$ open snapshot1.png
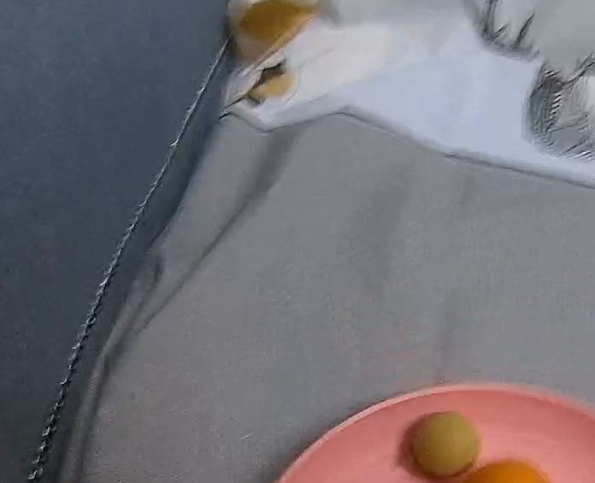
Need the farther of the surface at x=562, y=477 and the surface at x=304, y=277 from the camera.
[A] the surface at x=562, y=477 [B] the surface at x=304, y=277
[B] the surface at x=304, y=277
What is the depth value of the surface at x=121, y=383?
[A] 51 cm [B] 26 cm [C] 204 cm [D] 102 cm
[B] 26 cm
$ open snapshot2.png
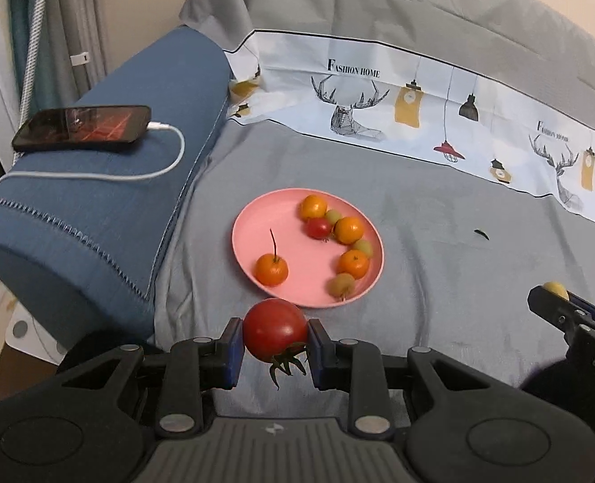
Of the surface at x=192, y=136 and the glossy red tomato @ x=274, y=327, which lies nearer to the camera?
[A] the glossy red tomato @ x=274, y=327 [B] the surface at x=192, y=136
[A] the glossy red tomato @ x=274, y=327
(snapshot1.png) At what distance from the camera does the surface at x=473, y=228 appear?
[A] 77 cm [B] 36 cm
[B] 36 cm
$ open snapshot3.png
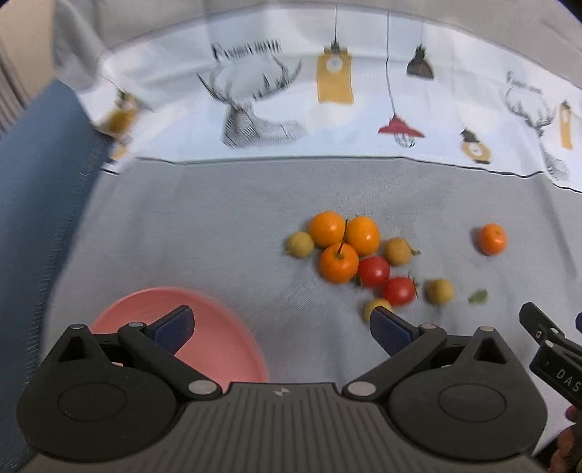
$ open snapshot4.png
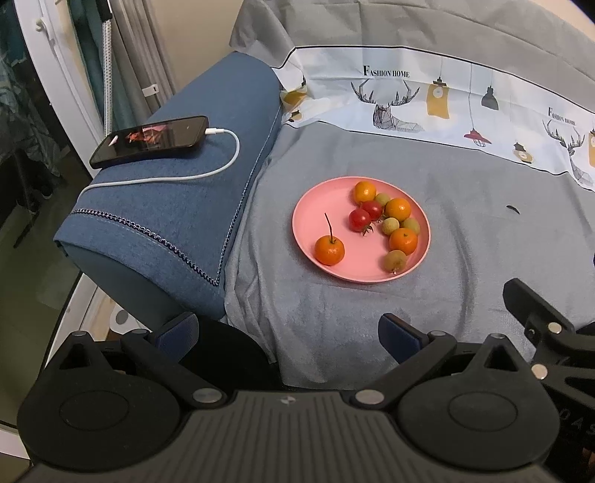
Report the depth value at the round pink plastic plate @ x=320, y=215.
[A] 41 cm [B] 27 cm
[A] 41 cm
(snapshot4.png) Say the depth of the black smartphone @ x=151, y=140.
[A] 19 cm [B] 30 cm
[B] 30 cm
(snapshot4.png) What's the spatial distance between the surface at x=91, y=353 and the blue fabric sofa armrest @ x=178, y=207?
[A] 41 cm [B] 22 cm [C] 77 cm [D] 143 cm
[B] 22 cm
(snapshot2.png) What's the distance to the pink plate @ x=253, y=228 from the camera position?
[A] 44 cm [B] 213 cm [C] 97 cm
[A] 44 cm
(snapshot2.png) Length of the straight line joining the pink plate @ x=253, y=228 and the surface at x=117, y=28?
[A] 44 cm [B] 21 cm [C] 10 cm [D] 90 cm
[D] 90 cm
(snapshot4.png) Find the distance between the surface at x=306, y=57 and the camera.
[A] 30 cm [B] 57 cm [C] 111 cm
[B] 57 cm
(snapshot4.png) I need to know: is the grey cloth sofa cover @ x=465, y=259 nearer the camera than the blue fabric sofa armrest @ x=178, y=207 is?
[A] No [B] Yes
[A] No
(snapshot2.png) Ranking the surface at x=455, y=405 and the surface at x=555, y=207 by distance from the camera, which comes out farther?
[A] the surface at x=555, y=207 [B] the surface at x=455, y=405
[A] the surface at x=555, y=207
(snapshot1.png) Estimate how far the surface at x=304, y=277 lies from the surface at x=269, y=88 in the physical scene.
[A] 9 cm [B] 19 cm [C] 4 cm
[B] 19 cm
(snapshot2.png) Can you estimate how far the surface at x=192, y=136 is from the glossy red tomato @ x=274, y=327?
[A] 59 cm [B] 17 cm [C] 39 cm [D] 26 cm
[C] 39 cm
